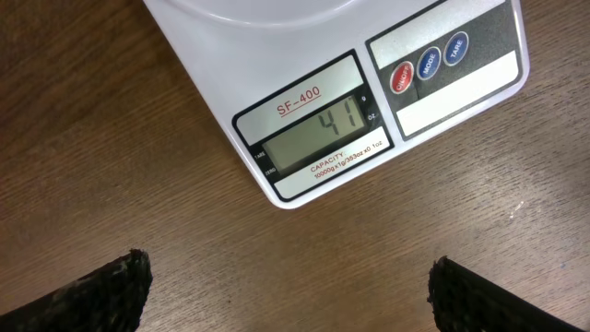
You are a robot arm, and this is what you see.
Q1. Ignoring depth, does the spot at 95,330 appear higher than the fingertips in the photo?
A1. No.

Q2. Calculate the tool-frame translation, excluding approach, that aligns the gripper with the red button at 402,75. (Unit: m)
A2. Right by 0.053 m, up by 0.048 m.

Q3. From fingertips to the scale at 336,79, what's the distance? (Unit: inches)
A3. 3.7 in.

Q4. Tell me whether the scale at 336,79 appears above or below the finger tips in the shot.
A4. Above.

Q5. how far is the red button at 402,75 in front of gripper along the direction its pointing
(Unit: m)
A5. 0.081 m.

